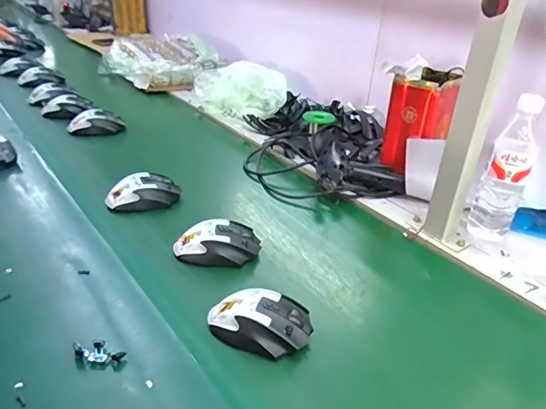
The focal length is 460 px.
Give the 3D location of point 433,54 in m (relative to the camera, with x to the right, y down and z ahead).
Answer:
(0.365, -0.341, 1.024)

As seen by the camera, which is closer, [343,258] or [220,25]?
[343,258]

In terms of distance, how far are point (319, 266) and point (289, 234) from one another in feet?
0.29

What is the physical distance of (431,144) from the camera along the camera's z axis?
74.4cm

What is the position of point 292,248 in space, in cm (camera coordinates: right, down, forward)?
(3.0, 6.6, 67.4)

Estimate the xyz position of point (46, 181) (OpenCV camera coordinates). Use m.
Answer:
(-0.391, -0.039, 0.800)

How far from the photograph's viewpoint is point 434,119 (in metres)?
0.78

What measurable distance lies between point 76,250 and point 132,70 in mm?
787

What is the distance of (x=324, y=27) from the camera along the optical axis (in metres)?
1.48

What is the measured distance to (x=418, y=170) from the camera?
0.78m

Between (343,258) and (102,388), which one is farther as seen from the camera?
(343,258)

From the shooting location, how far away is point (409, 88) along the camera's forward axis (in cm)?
79.7

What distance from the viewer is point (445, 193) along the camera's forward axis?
66.6 cm

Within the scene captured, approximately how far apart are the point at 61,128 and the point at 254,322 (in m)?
0.88

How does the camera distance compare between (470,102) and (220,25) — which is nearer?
(470,102)

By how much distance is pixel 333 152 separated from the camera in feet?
2.73

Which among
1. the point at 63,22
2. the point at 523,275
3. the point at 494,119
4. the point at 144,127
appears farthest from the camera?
the point at 63,22

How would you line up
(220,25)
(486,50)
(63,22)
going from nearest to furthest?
(486,50)
(220,25)
(63,22)

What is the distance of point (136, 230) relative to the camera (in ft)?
2.31

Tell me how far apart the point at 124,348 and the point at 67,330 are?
0.07 meters

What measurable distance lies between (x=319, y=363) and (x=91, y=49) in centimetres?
163.5

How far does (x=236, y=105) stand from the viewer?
3.621ft

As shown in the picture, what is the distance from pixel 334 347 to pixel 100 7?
1770 mm
